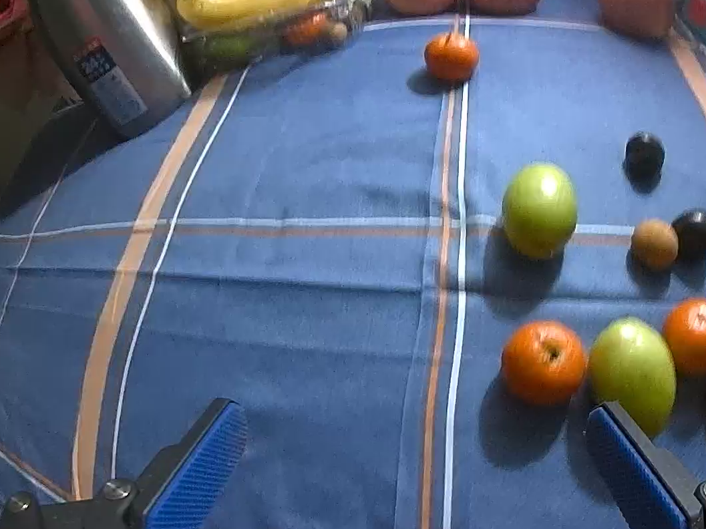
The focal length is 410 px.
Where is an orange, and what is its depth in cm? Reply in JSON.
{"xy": [544, 358], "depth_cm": 15.9}
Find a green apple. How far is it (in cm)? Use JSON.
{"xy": [630, 370], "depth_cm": 14.7}
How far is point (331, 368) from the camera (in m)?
0.197
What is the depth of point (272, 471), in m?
0.176
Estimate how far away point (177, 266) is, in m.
0.239
